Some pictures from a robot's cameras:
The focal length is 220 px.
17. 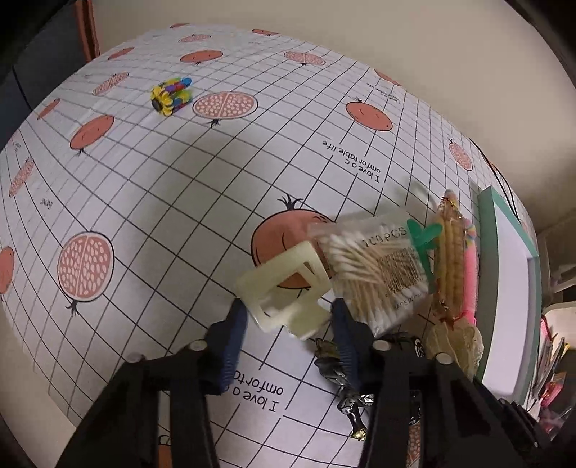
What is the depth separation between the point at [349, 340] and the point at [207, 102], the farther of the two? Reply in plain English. The difference in camera distance, the point at [207, 102] minus the point at [349, 340], is 4.6 in.
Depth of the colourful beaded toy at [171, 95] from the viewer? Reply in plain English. From where the picture was taken, the colourful beaded toy at [171, 95] is about 6.4 in away.
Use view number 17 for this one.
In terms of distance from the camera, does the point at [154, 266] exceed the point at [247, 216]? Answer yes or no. No.
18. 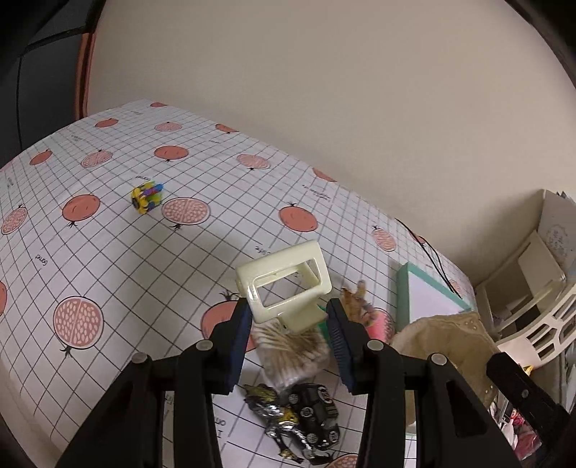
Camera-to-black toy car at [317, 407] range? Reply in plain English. The camera's distance to the black toy car at [317, 407] comes out to 6.1 in.
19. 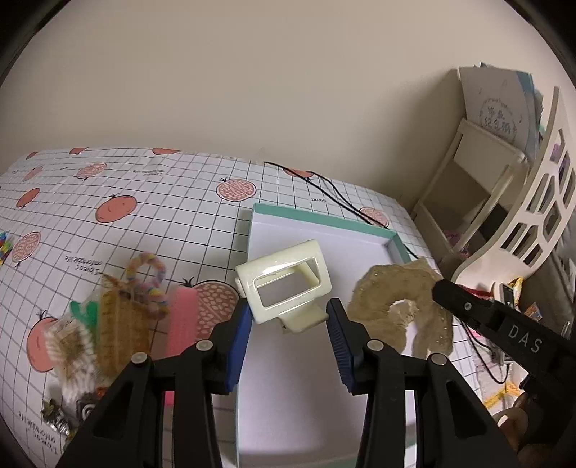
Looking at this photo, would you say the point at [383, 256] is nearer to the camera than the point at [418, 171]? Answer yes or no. Yes.
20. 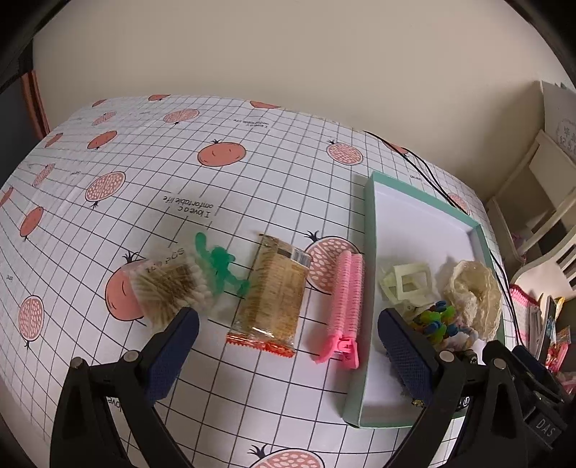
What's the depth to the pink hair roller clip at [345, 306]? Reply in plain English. Along the camera's viewing axis, the pink hair roller clip at [345, 306] is 6.9 in out.
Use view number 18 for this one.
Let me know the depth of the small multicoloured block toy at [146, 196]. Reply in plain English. Looking through the camera, the small multicoloured block toy at [146, 196] is about 9.6 in away.
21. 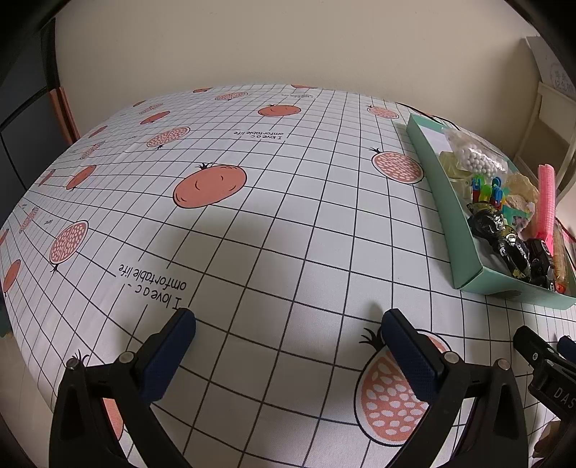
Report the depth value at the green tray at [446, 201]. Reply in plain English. Relative to the camera, the green tray at [446, 201] sits at a depth of 6.0 in.
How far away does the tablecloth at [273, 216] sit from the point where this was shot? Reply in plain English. The scene depth at the tablecloth at [273, 216] is 6.4 in.
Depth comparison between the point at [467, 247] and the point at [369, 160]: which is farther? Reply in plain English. Of the point at [467, 247] and the point at [369, 160], the one with the larger depth is the point at [369, 160].
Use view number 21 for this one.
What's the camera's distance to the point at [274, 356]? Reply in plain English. From the lens, the point at [274, 356] is about 4.1 in away.
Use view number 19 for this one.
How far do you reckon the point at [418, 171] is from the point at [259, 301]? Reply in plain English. Measured in 3D, the distance from the point at [418, 171] to the point at [259, 301] is 22.2 in.
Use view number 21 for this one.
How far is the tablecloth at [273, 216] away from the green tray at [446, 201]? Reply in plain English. A string stretched from the tablecloth at [273, 216] to the green tray at [446, 201] would measure 5.9 in.
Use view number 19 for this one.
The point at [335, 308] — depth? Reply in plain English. The point at [335, 308] lies at roughly 4.3 in from the camera.
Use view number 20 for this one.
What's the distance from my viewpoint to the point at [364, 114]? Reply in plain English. The point at [364, 114] has a depth from the camera of 15.8 in.
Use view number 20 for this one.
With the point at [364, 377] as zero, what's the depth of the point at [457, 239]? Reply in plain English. With the point at [364, 377] set to zero depth, the point at [457, 239] sits at 5.5 in.
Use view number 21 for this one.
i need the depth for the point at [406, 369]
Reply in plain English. The estimated depth of the point at [406, 369] from the camera is 3.0 in.
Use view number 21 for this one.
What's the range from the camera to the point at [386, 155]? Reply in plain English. The range from the camera to the point at [386, 155] is 8.9 in.
